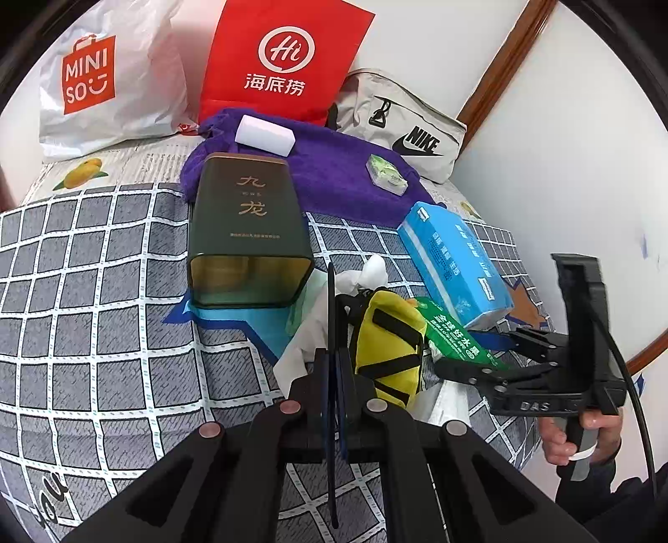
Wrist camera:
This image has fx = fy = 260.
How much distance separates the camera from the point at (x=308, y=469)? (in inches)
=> Its depth is about 5.2 inches.
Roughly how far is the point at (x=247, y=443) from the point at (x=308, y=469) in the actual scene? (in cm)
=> Roughly 10.1 centimetres.
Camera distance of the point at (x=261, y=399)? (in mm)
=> About 149 millimetres from the camera.
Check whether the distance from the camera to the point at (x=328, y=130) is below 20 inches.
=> Yep
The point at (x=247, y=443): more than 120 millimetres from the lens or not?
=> Nope
